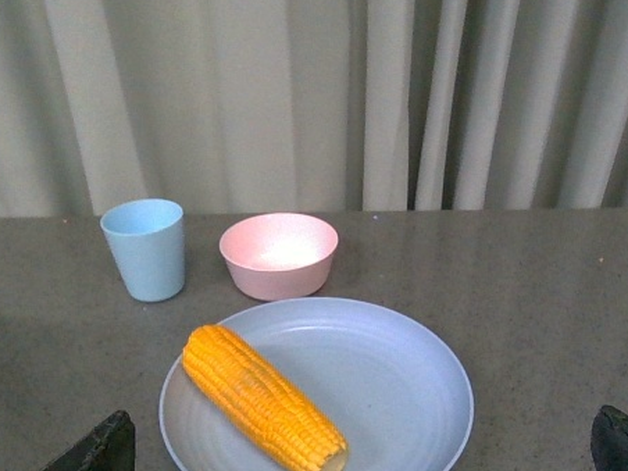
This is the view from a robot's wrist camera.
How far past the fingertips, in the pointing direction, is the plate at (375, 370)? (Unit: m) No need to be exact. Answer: 0.29 m
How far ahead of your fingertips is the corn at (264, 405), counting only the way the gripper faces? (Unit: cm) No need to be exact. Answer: 21 cm
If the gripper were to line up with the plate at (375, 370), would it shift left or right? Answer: right
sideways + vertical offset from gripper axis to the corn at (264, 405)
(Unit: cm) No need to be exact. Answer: left: 4 cm / down: 18 cm
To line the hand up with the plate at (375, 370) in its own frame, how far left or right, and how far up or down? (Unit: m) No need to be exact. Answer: right: 0.04 m / down: 0.21 m
